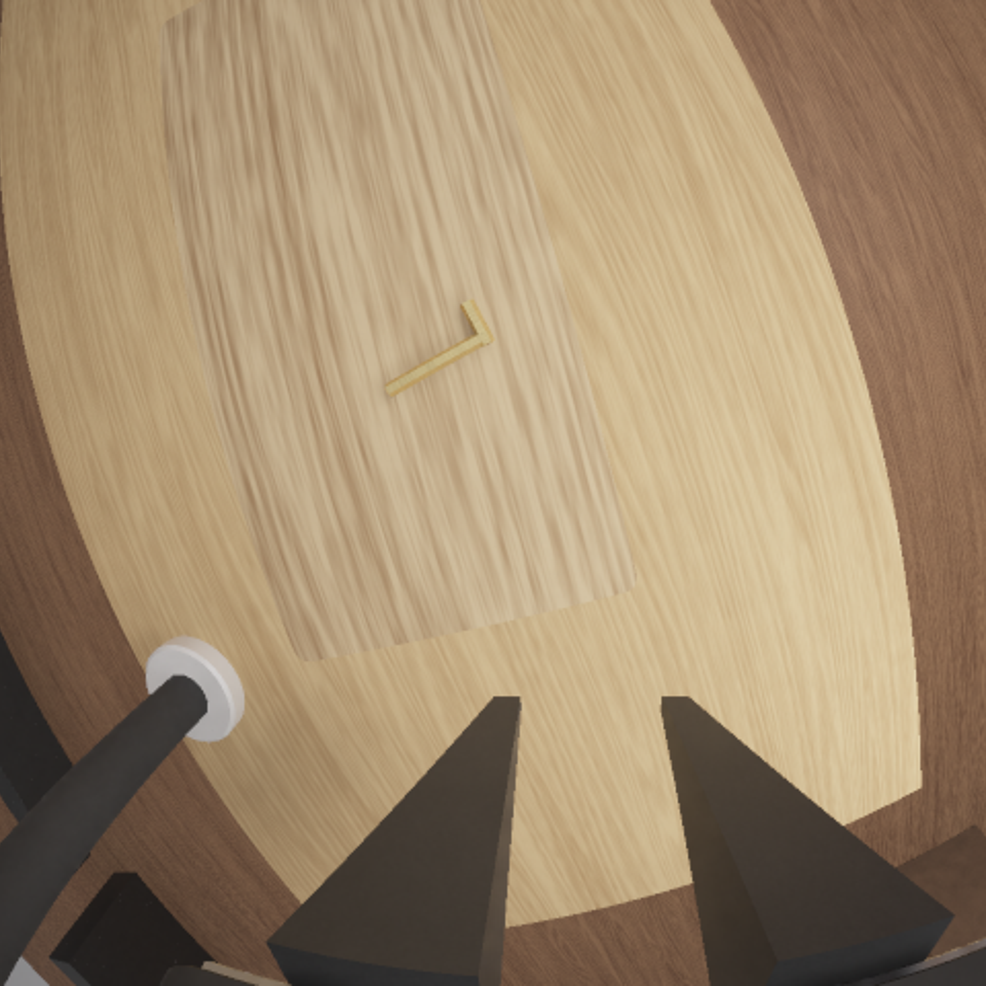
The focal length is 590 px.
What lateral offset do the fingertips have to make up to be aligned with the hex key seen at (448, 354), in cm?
8 cm left
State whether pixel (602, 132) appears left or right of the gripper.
right
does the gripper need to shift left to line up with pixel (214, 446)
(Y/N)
Y
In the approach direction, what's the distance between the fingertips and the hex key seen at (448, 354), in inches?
9 in
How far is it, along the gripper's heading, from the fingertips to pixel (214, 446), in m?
0.23 m
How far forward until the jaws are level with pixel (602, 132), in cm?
24 cm
